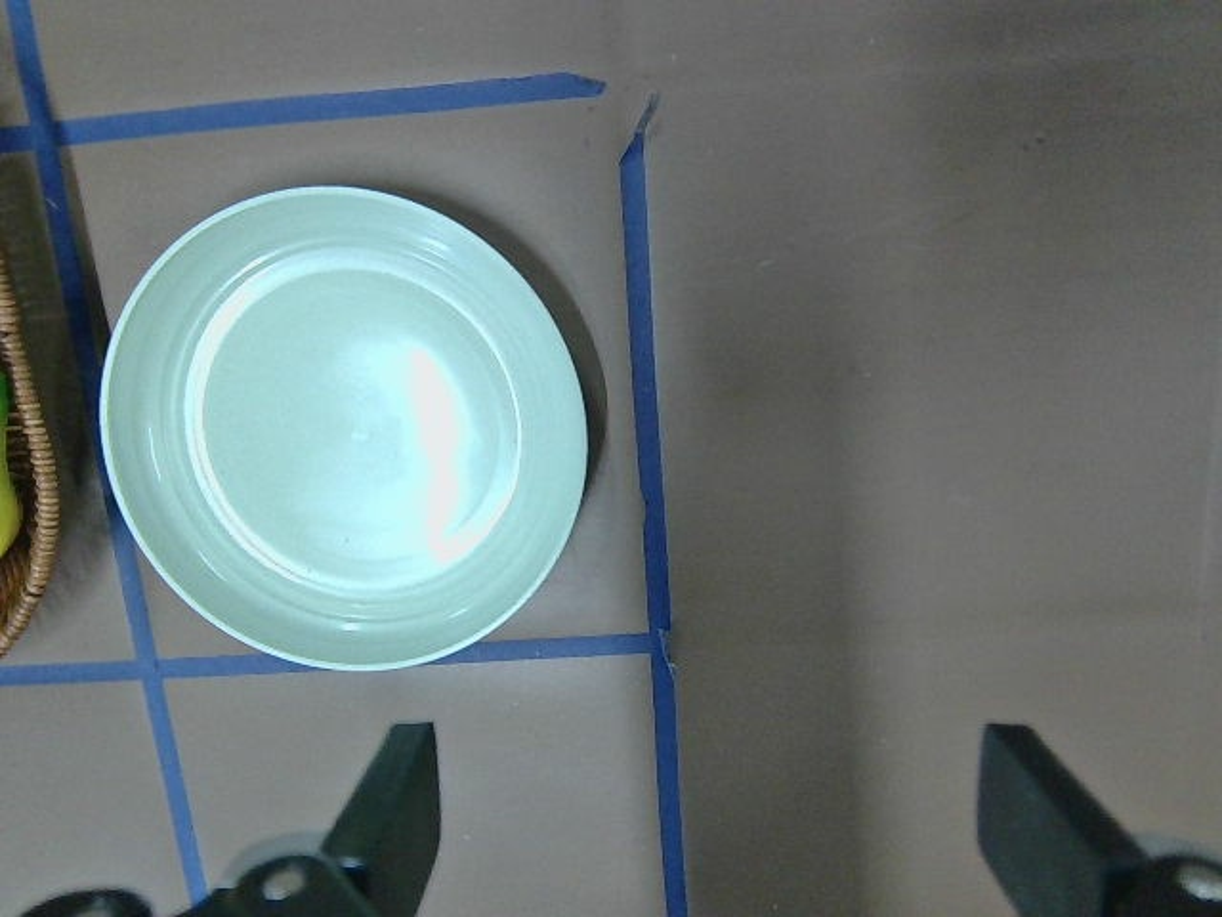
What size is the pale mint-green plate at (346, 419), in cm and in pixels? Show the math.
True span ~ 19.8 cm
Opposite edges: (102, 427), (585, 427)
Span in pixels = 585 - 102 = 483 px
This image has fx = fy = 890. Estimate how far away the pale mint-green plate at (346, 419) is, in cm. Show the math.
Depth = focal length * true span / span in pixels = 890 * 19.8 / 483 = 36.5 cm
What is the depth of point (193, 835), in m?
0.444
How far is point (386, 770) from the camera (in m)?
0.125
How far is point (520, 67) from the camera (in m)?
0.351
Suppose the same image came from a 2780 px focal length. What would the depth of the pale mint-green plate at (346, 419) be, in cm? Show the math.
Depth = focal length * true span / span in pixels = 2780 * 19.8 / 483 = 114.0 cm
